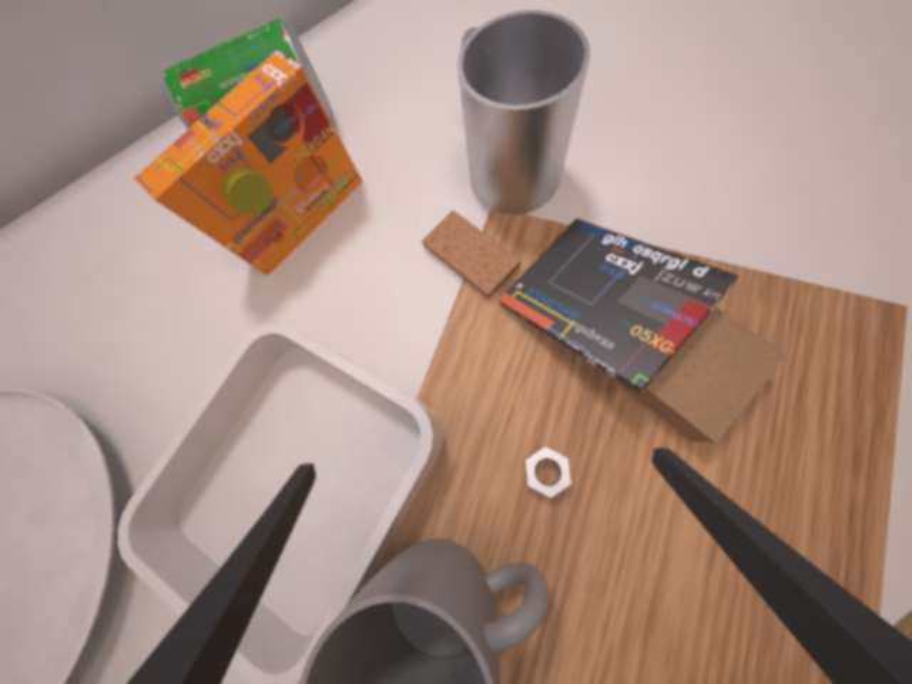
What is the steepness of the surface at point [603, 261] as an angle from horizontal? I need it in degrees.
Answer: About 21 deg
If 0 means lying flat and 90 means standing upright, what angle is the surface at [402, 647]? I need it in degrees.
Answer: About 81 deg
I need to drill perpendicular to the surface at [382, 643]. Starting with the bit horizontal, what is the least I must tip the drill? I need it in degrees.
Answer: About 6 deg
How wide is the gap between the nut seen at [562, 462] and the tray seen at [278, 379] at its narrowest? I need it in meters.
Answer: About 0.057 m
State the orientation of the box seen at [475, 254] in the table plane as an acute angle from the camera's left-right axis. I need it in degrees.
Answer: About 43 deg
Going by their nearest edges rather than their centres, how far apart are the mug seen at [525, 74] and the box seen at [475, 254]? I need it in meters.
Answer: About 0.023 m
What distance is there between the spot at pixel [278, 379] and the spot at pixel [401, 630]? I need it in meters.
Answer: About 0.188 m
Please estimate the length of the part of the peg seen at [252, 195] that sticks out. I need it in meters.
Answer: About 0.009 m
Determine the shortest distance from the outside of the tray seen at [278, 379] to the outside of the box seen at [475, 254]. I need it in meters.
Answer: About 0.092 m
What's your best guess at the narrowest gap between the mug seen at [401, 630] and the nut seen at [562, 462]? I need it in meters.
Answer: About 0.039 m
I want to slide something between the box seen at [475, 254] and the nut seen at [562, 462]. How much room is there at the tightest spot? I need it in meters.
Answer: About 0.112 m
